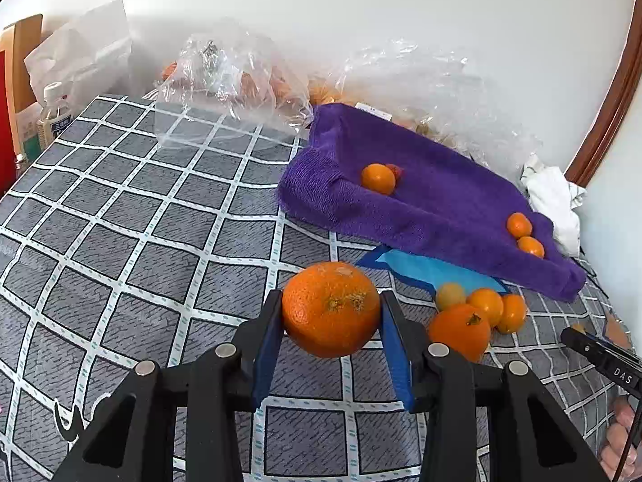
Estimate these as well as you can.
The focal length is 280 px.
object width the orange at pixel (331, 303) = 4 cm.
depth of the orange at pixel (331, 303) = 10 cm.
